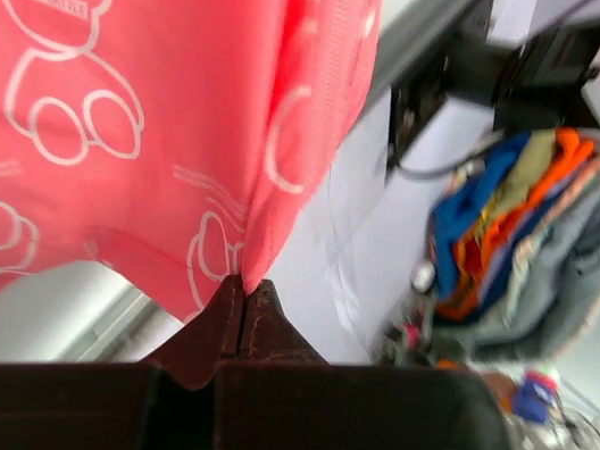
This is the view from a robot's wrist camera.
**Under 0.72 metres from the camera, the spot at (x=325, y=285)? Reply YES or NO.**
YES

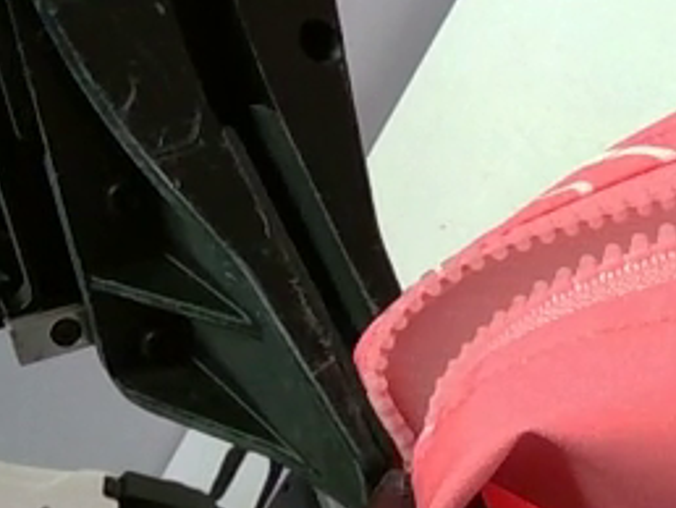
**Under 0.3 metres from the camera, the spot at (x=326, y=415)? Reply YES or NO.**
YES

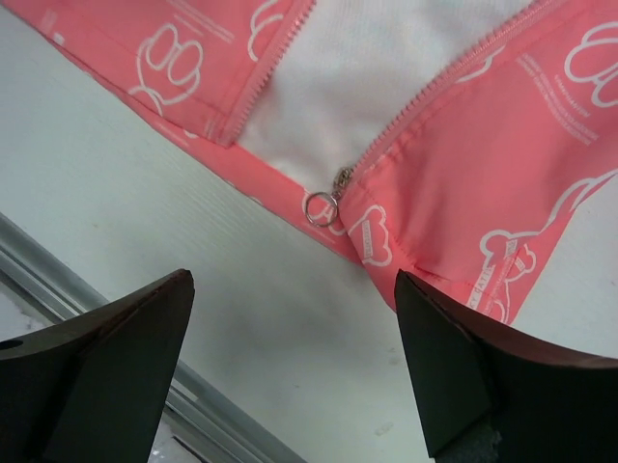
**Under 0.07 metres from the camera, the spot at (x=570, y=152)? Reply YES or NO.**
NO

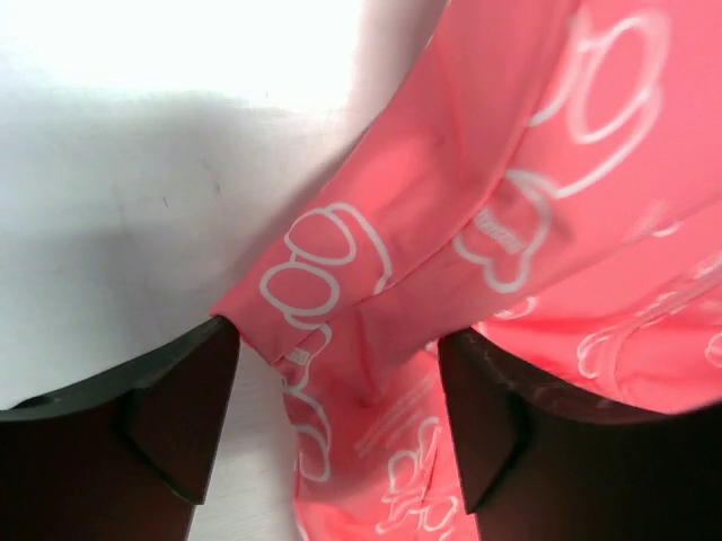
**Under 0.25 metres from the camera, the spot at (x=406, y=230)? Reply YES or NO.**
YES

